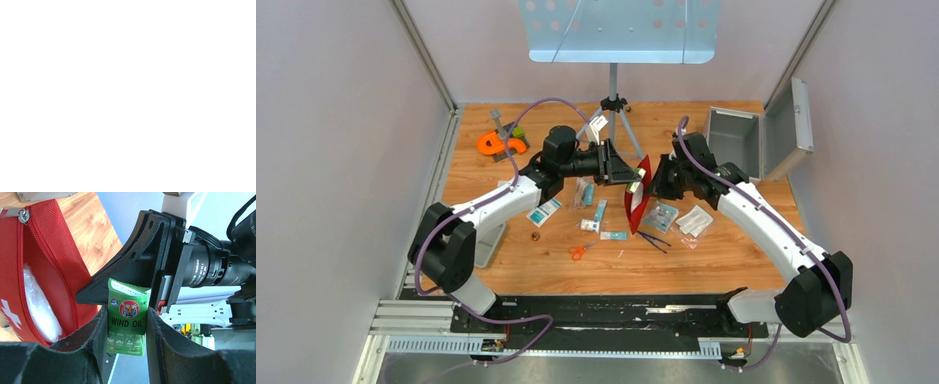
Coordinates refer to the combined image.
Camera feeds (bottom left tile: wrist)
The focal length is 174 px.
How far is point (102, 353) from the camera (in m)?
0.10
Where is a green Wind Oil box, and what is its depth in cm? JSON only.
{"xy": [127, 332], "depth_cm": 13.4}
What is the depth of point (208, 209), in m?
0.55
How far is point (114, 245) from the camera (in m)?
0.64
